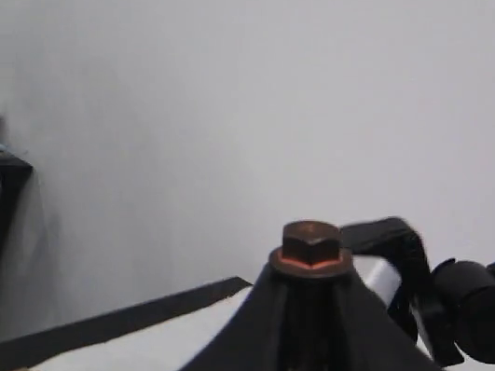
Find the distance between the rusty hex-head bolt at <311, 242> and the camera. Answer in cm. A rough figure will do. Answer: About 11 cm.
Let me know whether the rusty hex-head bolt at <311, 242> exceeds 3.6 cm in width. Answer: No
